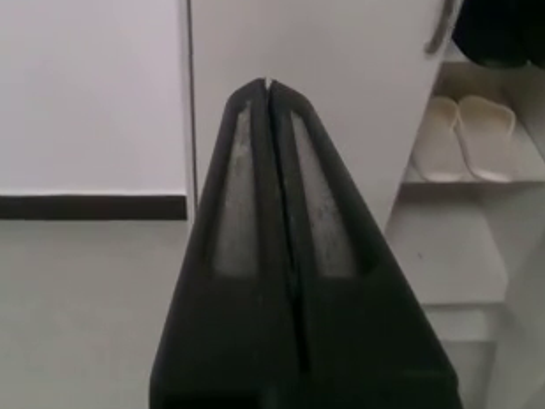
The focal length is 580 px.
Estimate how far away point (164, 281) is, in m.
1.177
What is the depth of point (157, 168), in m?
1.178
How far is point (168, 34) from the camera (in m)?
0.935
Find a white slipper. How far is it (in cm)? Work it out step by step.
Location: (487, 118)
Endpoints: (459, 138), (510, 138)
Size in the image = 510 − 459 = 51 px
Real size ≈ 8.4 cm
Depth = focal length × real size / size in the image = 580 × 8.4 / 51 = 95.5 cm
